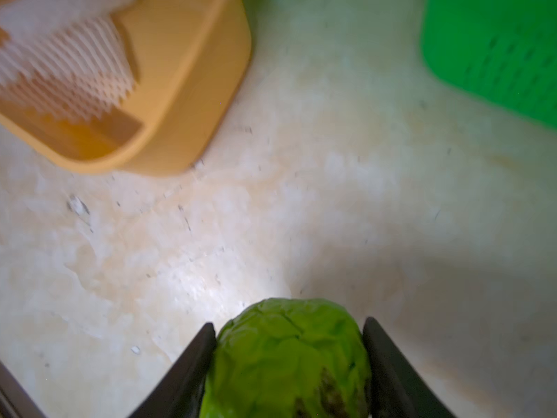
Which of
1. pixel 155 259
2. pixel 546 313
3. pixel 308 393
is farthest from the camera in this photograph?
pixel 155 259

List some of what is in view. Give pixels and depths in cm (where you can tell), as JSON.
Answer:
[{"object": "yellow tray", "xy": [198, 91], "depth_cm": 13.7}, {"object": "green custard apple", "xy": [289, 358]}]

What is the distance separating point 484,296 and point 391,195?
0.254 feet

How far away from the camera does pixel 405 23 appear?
0.553ft

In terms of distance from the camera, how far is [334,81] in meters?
0.175

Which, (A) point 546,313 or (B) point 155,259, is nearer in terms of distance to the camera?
(A) point 546,313

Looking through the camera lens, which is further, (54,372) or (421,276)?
(54,372)

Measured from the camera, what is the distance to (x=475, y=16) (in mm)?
104

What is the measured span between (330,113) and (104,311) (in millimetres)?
231

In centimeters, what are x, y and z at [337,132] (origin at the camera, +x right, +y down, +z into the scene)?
(4.3, -5.2, 17.0)

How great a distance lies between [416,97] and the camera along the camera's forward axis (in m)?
0.162

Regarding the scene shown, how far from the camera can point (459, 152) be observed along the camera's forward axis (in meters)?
0.153

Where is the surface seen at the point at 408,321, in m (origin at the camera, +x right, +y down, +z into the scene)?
(0.083, 0.067, 0.148)

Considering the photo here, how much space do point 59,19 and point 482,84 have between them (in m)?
0.307

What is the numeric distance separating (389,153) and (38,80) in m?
0.265

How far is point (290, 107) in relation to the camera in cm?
18.0

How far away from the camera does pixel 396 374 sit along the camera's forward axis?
70 millimetres

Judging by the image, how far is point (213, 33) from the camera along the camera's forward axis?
126 millimetres
